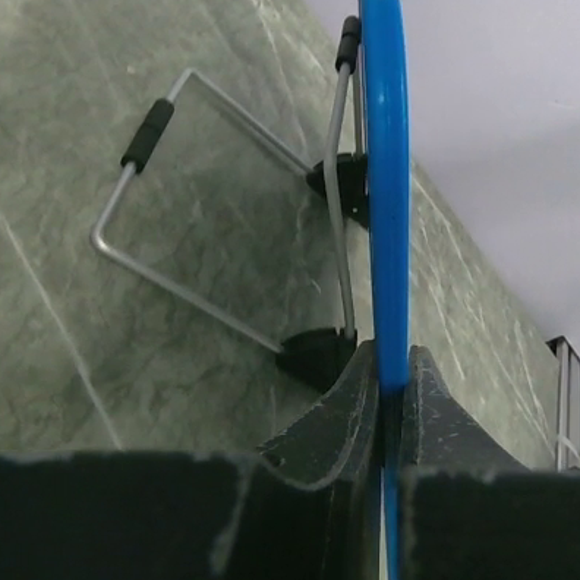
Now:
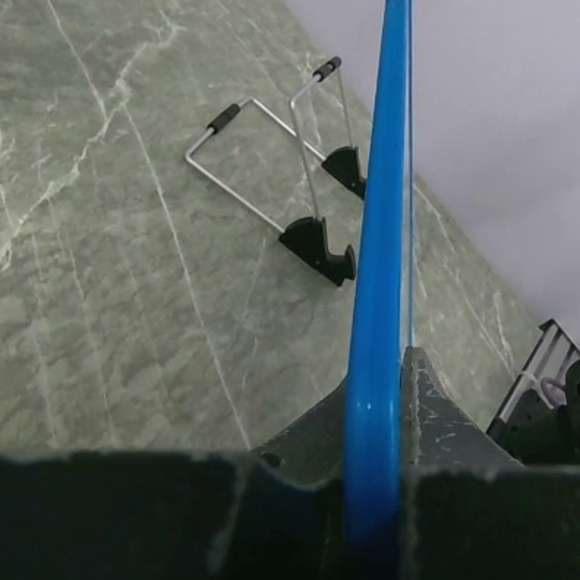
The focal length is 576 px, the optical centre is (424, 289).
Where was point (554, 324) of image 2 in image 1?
[564, 342]
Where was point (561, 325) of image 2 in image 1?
[571, 343]
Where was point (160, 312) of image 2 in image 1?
out of view
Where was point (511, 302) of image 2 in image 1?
[530, 333]
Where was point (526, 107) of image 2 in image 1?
[573, 81]
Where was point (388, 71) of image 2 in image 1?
moved
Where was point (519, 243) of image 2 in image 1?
[535, 251]
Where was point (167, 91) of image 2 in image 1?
[56, 105]
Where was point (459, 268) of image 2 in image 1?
[479, 304]
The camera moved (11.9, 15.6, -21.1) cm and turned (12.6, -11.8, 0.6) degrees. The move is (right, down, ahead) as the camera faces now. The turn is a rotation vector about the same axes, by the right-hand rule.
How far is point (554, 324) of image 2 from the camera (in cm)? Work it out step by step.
Same point in image 1: (564, 342)
Lens distortion: small
With the camera's turn undone = (564, 342) rotated by (-12.6, 11.8, -0.6) degrees = (711, 482)
Shift in y = 482 - 324 = 158 px
Pixels from centre = 482 - 289 = 193 px
Depth = (focal length × move down - pixels from centre × move ahead) / shift = (576 × 15.6 - 193 × (-21.1)) / 158 = (8985.6 - (-4072.3)) / 158 = 13057.9 / 158 = 82.6 cm
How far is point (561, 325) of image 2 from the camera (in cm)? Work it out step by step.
Same point in image 1: (571, 343)
Lens distortion: small
With the camera's turn undone = (571, 343) rotated by (-12.6, 11.8, -0.6) degrees = (719, 484)
Shift in y = 484 - 325 = 159 px
Pixels from centre = 484 - 289 = 195 px
Depth = (focal length × move down - pixels from centre × move ahead) / shift = (576 × 15.6 - 195 × (-21.1)) / 159 = (8985.6 - (-4114.5)) / 159 = 13100.1 / 159 = 82.4 cm
